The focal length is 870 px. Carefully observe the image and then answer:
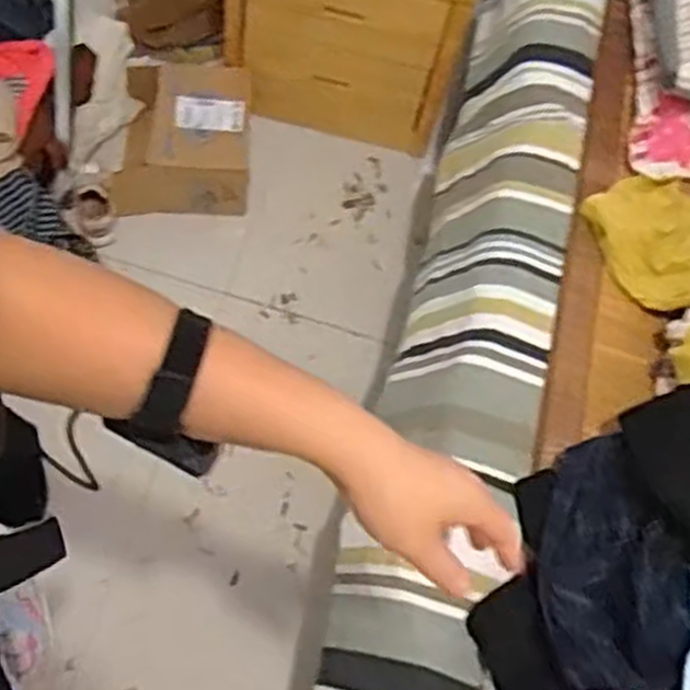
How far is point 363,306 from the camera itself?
5.385 ft

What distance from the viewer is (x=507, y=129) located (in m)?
1.347

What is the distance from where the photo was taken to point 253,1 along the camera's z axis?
1.475 metres

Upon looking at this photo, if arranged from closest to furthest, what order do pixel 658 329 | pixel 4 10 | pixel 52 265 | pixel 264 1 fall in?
pixel 52 265
pixel 658 329
pixel 264 1
pixel 4 10

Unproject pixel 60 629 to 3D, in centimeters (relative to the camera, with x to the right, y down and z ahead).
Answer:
(-42.4, 41.5, 132.9)

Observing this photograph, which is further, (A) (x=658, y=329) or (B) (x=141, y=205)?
(B) (x=141, y=205)

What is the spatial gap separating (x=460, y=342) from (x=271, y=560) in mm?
504

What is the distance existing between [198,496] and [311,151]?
72.3cm

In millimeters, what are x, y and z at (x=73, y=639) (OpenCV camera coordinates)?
(-403, 428, 1327)

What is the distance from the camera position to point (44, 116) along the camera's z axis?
1478 millimetres

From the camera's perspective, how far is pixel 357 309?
5.371 feet

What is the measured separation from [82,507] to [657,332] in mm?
898

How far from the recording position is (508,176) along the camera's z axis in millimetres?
1300

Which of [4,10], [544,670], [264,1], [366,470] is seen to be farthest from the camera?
[4,10]

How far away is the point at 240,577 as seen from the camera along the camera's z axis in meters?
1.417

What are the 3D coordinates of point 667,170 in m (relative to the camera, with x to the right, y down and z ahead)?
(0.472, -0.261, 1.286)

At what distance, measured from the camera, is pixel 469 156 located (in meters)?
1.389

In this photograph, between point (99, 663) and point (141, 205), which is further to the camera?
point (141, 205)

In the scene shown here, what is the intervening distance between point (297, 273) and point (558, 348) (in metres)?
0.607

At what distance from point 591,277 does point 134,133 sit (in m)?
0.881

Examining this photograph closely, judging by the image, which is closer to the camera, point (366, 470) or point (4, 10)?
point (366, 470)

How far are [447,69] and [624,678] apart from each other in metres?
1.087

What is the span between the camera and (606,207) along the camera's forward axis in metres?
1.229
